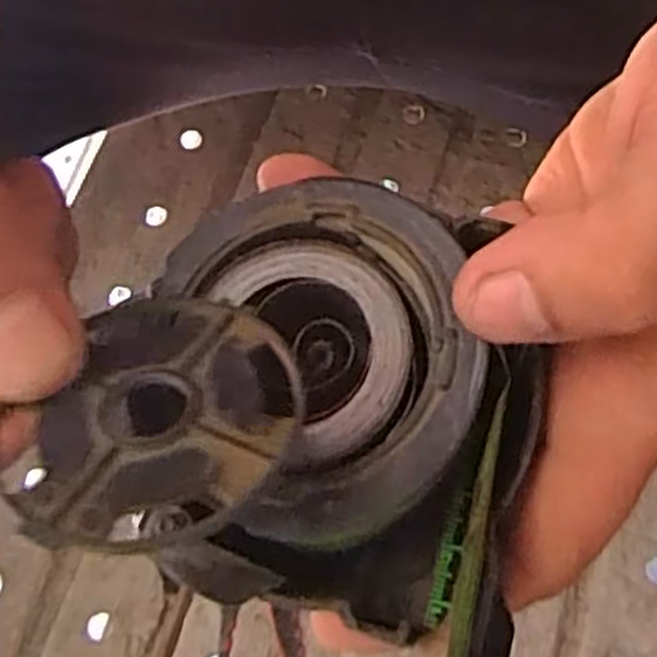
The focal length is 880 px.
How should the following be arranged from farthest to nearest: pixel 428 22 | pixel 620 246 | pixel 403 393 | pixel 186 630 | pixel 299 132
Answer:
pixel 299 132, pixel 186 630, pixel 428 22, pixel 403 393, pixel 620 246

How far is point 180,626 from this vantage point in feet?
1.439

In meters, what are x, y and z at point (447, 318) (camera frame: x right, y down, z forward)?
(0.022, -0.002, 0.159)

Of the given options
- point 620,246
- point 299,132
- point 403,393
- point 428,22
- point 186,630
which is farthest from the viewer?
point 299,132

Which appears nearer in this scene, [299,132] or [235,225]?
[235,225]

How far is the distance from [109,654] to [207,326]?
0.331 metres

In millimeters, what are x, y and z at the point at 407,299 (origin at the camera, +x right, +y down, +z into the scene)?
(15, -6, 163)

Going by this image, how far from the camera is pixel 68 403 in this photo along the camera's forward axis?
0.473ft

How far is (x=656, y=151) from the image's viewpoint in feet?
0.444

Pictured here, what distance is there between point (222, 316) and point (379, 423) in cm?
3.4

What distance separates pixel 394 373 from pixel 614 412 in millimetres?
40

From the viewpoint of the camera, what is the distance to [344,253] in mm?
170

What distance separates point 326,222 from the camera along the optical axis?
0.560 ft

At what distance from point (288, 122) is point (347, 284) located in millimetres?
357

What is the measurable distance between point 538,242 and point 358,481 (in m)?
0.051

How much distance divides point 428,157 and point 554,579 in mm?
346

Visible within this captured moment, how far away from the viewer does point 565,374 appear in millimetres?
165

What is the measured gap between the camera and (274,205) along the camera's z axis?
0.571 ft

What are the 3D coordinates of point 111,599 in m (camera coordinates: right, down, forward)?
(-0.101, 0.126, 0.445)

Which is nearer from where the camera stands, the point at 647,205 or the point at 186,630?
the point at 647,205

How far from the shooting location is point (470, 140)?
18.94 inches

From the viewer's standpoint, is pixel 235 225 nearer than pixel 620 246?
No

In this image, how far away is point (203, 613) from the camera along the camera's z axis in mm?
436
